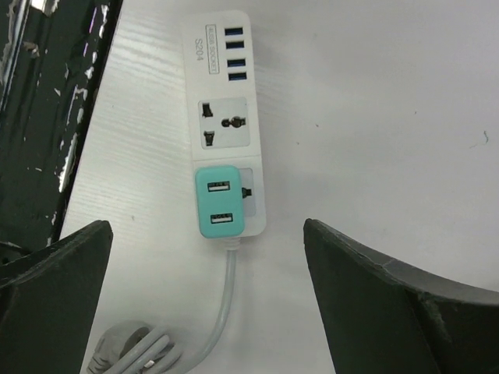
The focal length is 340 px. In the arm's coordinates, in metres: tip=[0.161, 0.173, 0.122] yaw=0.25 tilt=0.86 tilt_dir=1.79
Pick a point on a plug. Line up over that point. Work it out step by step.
Plug: pixel (218, 185)
Where the gripper would land: (203, 216)
Gap right in the image ≈ 0.009 m
Gap up in the image ≈ 0.017 m
Image right, in the arm's axes = (cos(yaw), sin(yaw)) = (cos(0.25), sin(0.25)) = (0.969, 0.247)
Image up, in the arm's axes = (-sin(yaw), cos(yaw)) = (-0.247, 0.969)
Move = gap right × image right + gap up × image up = 0.009 × (0.969, 0.247) + 0.017 × (-0.247, 0.969) = (0.005, 0.019) m
Goal = tip + move = (0.161, 0.173) + (0.005, 0.019) = (0.166, 0.192) m
Distance to move = √(0.005² + 0.019²) = 0.01965 m
Lined up already (within 0.02 m)? 0.01965 < 0.02, so yes
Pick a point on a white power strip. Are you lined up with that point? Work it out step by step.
White power strip: pixel (223, 113)
Where the gripper would land: (203, 216)
Gap right in the image ≈ 0.015 m
Gap up in the image ≈ 0.066 m
Image right, in the arm's axes = (cos(yaw), sin(yaw)) = (cos(0.25), sin(0.25)) = (0.969, 0.247)
Image up, in the arm's axes = (-sin(yaw), cos(yaw)) = (-0.247, 0.969)
Move = gap right × image right + gap up × image up = 0.015 × (0.969, 0.247) + 0.066 × (-0.247, 0.969) = (-0.002, 0.068) m
Goal = tip + move = (0.161, 0.173) + (-0.002, 0.068) = (0.159, 0.241) m
Distance to move = √((-0.002)² + 0.068²) = 0.068 m
Lined up (within 0.02 m)? 0.068 ≥ 0.02, so no
